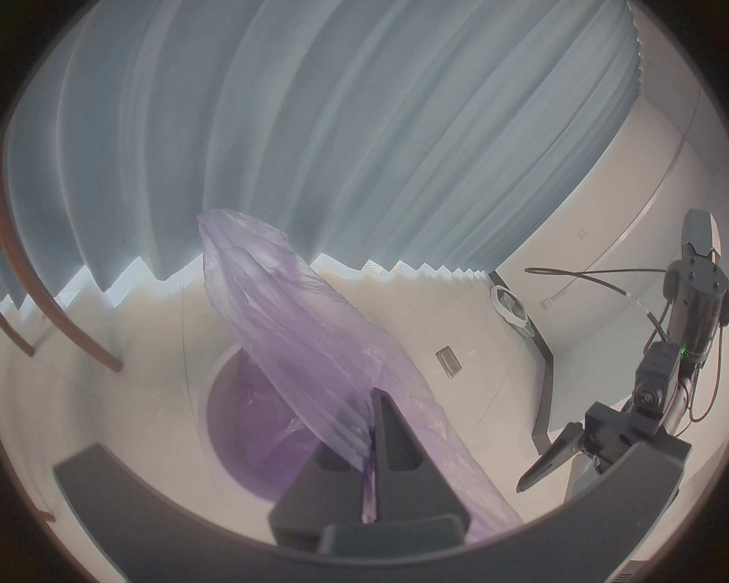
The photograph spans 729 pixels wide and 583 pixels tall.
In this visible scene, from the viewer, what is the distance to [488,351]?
36.98 inches

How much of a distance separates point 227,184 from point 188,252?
220mm

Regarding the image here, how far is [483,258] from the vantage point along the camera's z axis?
1315 mm

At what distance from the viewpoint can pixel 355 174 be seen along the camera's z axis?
41.3cm

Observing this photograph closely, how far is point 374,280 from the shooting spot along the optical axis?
839 millimetres

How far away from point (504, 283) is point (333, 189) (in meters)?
1.916

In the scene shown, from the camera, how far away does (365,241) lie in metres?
0.674

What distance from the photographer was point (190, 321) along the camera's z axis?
382 mm

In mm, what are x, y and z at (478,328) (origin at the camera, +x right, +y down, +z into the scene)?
(674, 208, 1044)

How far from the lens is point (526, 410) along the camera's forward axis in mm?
786

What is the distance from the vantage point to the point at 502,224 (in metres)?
0.966

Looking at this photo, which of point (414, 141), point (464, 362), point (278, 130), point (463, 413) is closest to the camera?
point (278, 130)

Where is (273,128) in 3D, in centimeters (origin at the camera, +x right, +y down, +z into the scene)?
(-15.0, -27.1, 24.9)

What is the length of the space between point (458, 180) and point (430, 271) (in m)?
0.650

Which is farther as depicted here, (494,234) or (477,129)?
(494,234)

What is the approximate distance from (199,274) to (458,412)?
3.116 ft

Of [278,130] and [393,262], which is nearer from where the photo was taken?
[278,130]

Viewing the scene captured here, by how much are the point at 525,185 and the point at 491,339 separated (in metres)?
0.879

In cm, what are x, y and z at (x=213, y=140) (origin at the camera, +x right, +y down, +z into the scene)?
(-30.0, -30.5, 26.9)

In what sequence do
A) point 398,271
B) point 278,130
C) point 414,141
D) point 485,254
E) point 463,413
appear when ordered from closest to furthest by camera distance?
point 278,130 < point 414,141 < point 463,413 < point 398,271 < point 485,254

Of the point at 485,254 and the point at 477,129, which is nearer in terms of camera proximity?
the point at 477,129

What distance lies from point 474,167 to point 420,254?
477mm

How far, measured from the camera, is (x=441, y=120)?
38.9 centimetres
